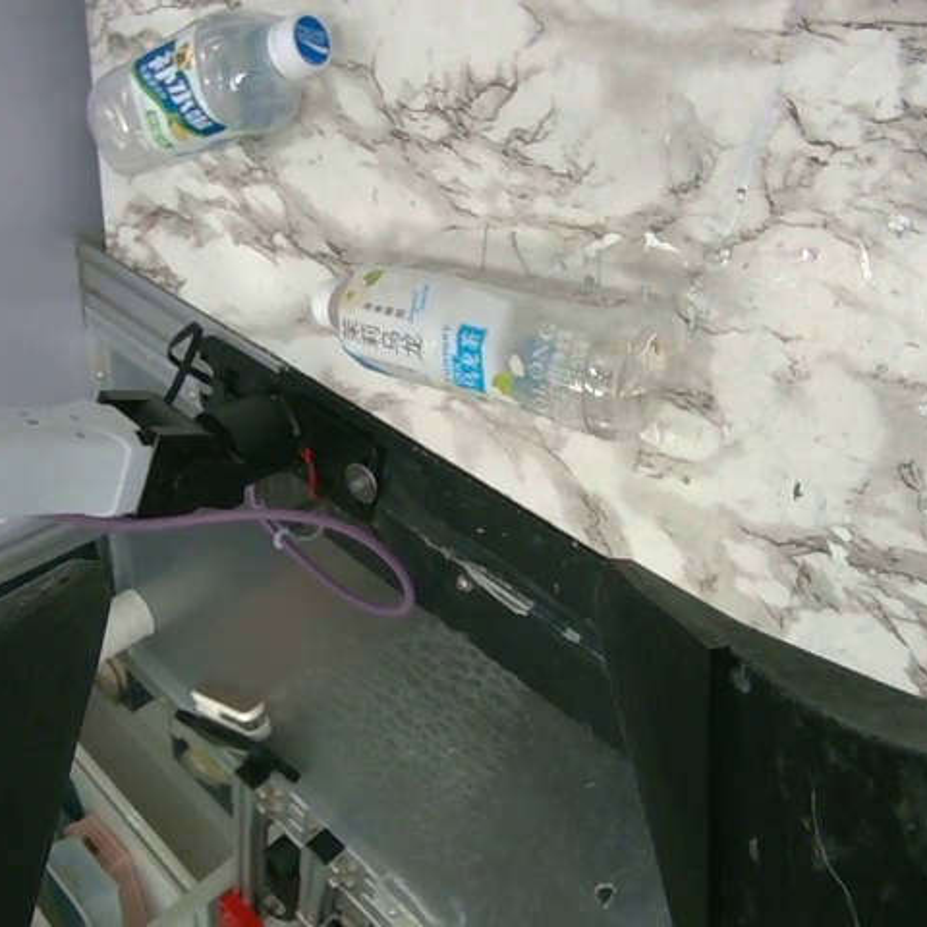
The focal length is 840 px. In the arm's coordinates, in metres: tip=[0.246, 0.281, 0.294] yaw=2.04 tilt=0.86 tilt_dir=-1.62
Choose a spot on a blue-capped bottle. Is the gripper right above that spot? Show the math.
Blue-capped bottle: pixel (211, 91)
Where the gripper would land: (870, 274)
Gap right in the image ≈ -0.332 m
Gap up in the image ≈ 0.053 m
Image right, in the arm's axes = (cos(yaw), sin(yaw)) = (cos(2.04), sin(2.04)) = (-0.452, 0.892)
Image up, in the arm's axes = (-sin(yaw), cos(yaw)) = (-0.892, -0.452)
Move = gap right * image right + gap up * image up = -0.332 * (-0.452, 0.892) + 0.053 * (-0.892, -0.452) = (0.103, -0.320) m
Goal = tip + move = (0.246, 0.281) + (0.103, -0.320) = (0.349, -0.039) m
Distance to move = sqrt(0.103^2 + (-0.320)^2) = 0.336 m
Lined up (within 0.02 m)? 0.336 >= 0.02, so no
